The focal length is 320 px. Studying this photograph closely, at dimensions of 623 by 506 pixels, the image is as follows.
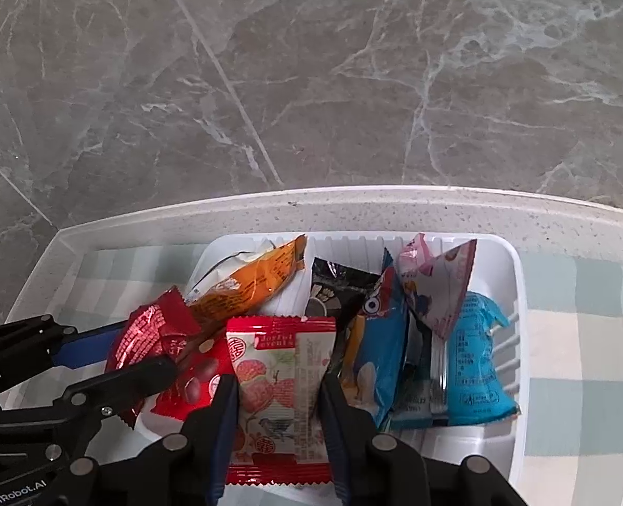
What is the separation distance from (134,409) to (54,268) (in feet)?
1.589

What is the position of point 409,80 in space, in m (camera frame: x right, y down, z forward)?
(0.061, -0.107, 0.168)

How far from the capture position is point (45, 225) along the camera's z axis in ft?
1.392

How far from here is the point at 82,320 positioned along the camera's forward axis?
0.347 metres

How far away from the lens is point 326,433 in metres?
0.098

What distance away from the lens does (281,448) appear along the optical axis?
10.2 centimetres

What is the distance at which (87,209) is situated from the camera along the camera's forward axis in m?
0.371

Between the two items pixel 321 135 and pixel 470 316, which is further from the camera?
pixel 321 135

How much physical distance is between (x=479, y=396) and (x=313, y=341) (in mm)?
101

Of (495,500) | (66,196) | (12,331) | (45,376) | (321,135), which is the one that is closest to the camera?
(495,500)

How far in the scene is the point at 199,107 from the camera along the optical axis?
21.7cm

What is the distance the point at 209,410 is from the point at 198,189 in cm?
25.2

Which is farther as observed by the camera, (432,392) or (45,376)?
(45,376)

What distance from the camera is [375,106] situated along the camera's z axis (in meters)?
0.190

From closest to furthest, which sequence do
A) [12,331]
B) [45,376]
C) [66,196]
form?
[12,331], [45,376], [66,196]

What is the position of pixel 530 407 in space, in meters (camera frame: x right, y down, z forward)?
(0.150, 0.094, 0.156)

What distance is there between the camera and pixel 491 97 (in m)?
0.156

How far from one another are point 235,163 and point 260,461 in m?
0.228

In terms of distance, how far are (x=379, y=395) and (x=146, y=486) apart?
11.7cm

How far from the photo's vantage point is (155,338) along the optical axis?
0.132 meters

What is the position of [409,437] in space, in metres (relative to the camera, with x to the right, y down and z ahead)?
(0.066, 0.114, 0.172)

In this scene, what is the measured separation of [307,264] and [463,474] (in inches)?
9.09

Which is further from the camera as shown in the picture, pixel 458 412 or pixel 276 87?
pixel 276 87
